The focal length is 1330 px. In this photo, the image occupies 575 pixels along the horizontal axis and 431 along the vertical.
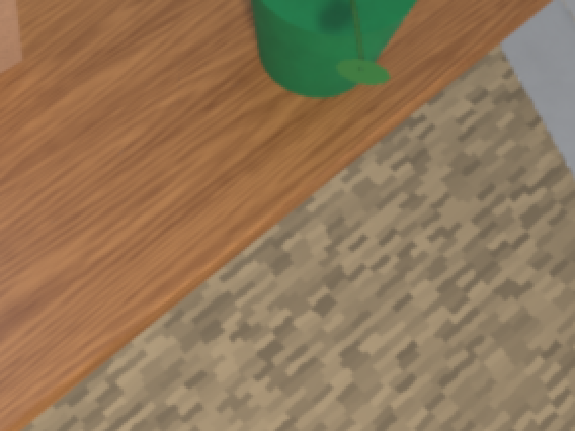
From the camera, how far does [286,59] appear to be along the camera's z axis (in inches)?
44.91

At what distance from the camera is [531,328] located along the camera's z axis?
211.0cm

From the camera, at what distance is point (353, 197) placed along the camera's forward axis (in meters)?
2.174

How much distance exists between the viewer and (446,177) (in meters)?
2.209
